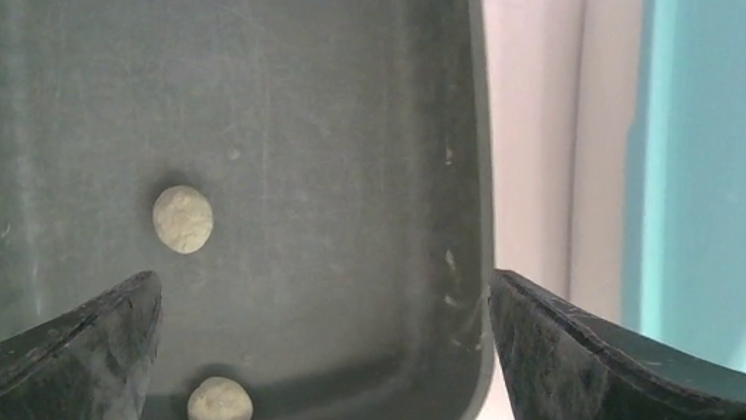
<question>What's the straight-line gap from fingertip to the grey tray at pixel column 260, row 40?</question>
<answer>around 212 millimetres</answer>
